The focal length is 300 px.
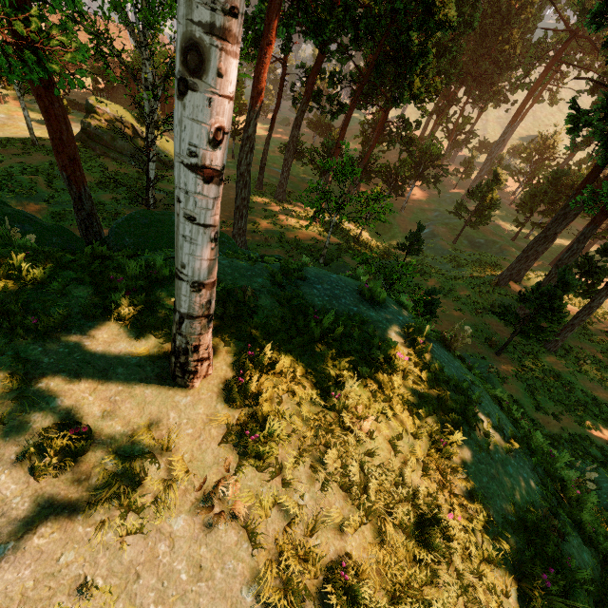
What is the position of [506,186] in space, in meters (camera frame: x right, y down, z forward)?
(38.86, -22.48, 58.25)

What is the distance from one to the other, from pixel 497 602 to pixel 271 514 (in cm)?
285

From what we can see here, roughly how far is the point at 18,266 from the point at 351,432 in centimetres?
522

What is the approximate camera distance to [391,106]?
3153 cm

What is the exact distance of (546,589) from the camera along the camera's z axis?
3736 millimetres

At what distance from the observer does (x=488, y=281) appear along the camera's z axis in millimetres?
25141

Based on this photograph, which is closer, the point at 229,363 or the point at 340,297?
the point at 229,363

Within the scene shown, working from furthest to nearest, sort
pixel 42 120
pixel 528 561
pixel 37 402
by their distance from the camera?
pixel 42 120 → pixel 528 561 → pixel 37 402

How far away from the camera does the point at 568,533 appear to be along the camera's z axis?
512 centimetres

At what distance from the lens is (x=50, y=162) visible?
24.4 meters

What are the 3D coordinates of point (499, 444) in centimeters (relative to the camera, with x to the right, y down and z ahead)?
(347, 249, 540)

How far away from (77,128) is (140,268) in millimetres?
44849

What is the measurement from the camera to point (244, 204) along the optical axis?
19922 millimetres

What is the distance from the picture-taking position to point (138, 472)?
122 inches

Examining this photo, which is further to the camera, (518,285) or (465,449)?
(518,285)

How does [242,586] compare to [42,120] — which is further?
[42,120]

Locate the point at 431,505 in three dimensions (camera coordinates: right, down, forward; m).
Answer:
(1.57, 2.48, 3.73)

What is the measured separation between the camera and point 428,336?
6875 millimetres

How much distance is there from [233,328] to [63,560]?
3.03 metres

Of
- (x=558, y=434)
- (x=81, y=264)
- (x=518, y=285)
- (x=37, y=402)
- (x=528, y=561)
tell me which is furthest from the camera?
(x=518, y=285)

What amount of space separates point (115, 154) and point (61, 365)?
33.0m

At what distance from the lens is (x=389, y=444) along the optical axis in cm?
425

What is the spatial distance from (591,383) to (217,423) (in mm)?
24131
